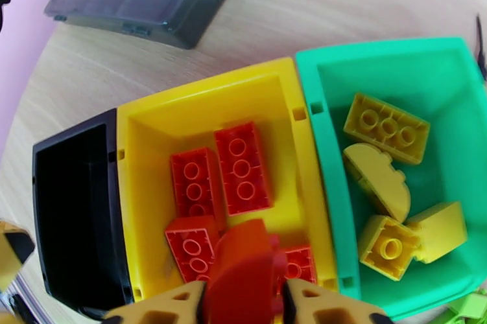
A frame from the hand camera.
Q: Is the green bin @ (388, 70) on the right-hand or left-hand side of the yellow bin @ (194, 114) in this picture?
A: Right
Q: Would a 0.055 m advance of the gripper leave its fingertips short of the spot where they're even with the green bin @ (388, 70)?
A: Yes
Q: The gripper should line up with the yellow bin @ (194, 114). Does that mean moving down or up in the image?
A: Up
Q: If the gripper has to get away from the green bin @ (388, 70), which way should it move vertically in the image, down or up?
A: Down
